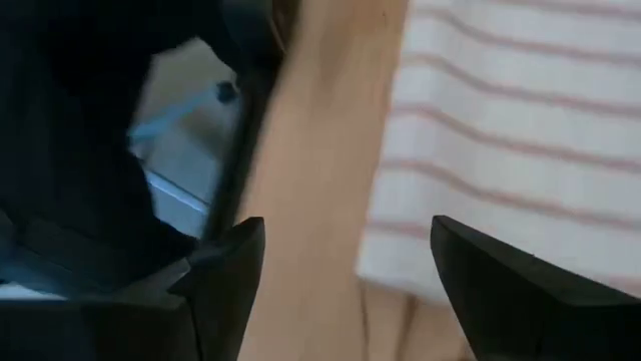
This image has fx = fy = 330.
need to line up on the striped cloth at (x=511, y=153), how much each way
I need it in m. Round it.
right: 0.10; up: 0.01
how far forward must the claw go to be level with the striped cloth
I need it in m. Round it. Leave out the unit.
0.08
